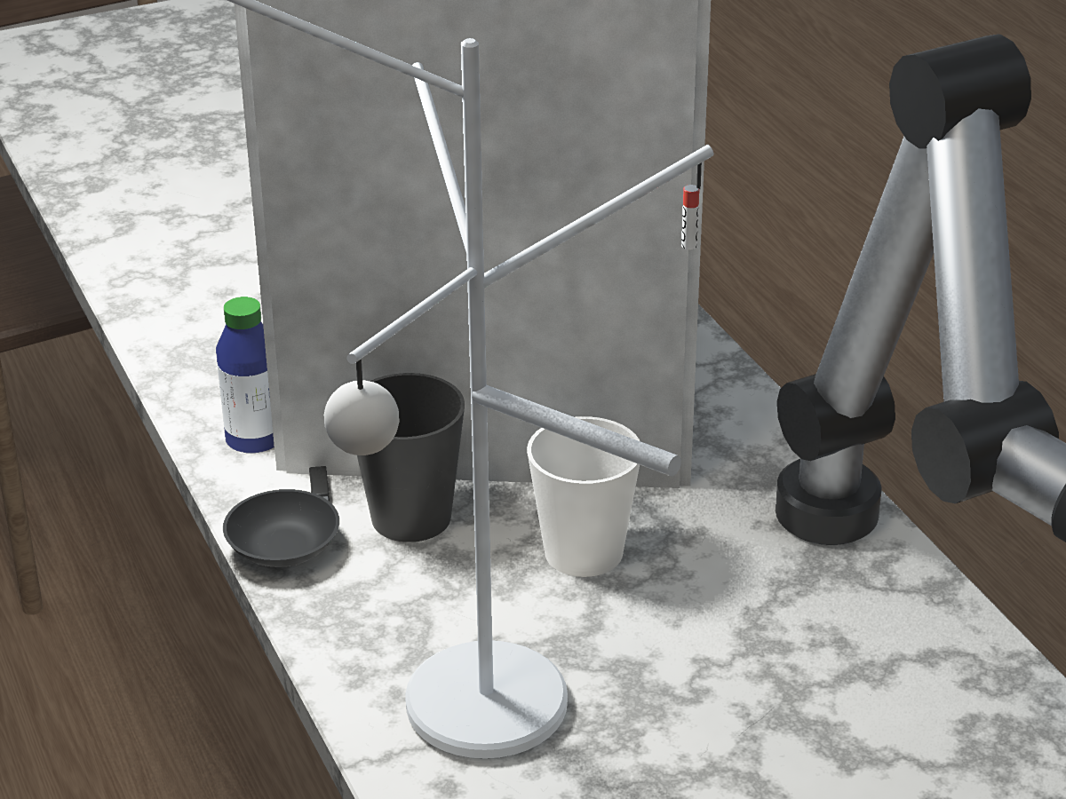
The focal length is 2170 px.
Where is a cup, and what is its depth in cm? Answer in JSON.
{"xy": [582, 509], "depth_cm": 163.5}
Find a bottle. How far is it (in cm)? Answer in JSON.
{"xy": [244, 377], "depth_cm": 178.0}
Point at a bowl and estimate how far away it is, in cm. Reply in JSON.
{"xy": [281, 526], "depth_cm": 173.2}
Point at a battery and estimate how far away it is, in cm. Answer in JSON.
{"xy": [690, 217], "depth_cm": 143.4}
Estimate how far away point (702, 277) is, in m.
3.77
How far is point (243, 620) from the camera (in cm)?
301.4
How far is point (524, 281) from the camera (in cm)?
167.8
